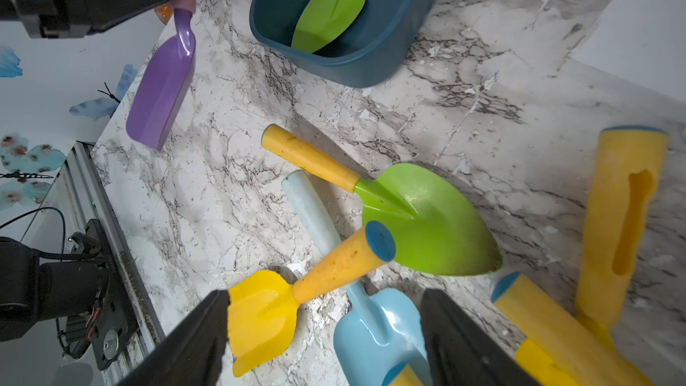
Query: Determine whether the shovel at (446, 242) or the green blade at (335, 5) is closer to the gripper's fingertip.
Result: shovel
